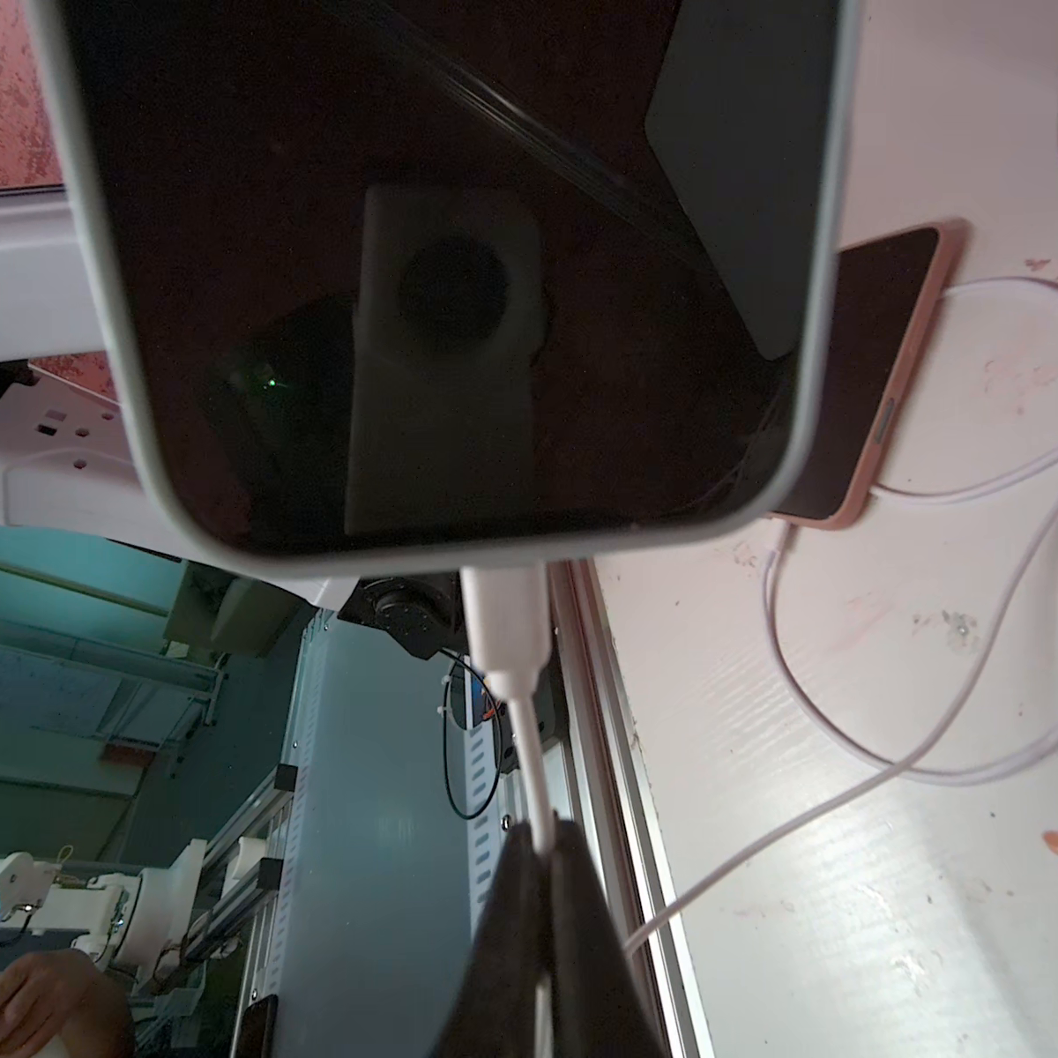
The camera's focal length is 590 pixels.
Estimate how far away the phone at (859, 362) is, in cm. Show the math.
Physical size ~ 15.0 cm
Edge pixels: (799, 524), (909, 229)
Size in the image = sqrt((909 - 799)**2 + (524 - 229)**2) = 315 px
Depth = focal length * physical size / size in the image = 590 * 15.0 / 315 = 28.1 cm
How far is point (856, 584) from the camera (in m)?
0.27
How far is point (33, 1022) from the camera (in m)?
0.60
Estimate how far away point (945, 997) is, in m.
0.20
